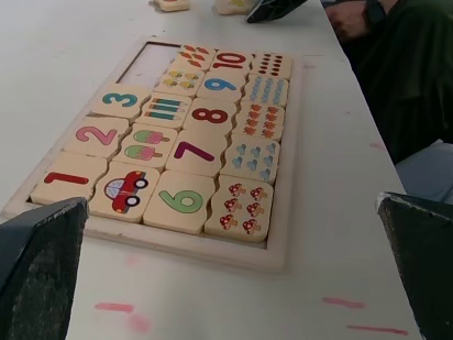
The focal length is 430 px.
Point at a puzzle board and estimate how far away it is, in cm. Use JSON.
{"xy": [177, 154], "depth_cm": 23.4}
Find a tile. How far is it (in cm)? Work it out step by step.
Location: (177, 208)
Edges: (153, 196), (207, 207)
Apparent span = sqrt((207 - 153)^2 + (207 - 196)^2) = 55 px
True span ≈ 2.7 cm
Depth = focal length * true span / apparent span = 430 * 2.7 / 55 = 21.1 cm
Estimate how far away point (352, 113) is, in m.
0.279
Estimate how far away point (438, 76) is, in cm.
75.8
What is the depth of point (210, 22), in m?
0.387
